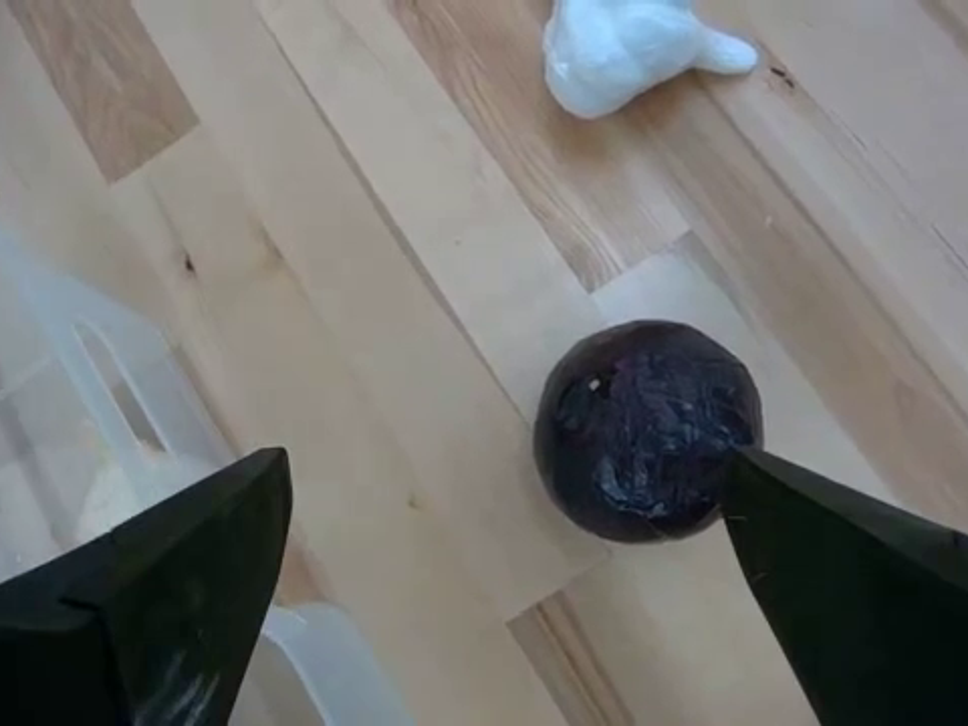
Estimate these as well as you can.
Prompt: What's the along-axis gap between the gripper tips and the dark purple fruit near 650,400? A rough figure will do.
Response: That'd be 3 in.

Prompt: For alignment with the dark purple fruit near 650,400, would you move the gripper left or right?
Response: The dark purple fruit near 650,400? right.

